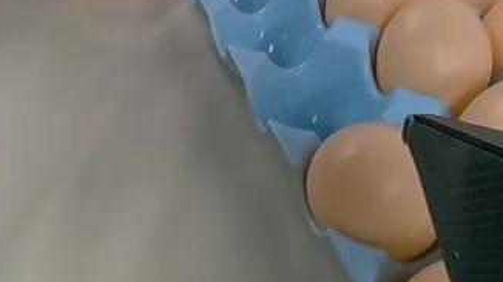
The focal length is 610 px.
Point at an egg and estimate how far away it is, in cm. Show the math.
Location: (366, 196)
Opposite edges: (345, 130), (381, 248)
Apparent size = sqrt((381 - 345)^2 + (248 - 130)^2) = 123 px
Real size ≈ 3.8 cm
Depth = focal length * real size / apparent size = 610 * 3.8 / 123 = 18.8 cm
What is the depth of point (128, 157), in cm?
24.6
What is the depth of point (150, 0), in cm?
34.5
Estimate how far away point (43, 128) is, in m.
0.262
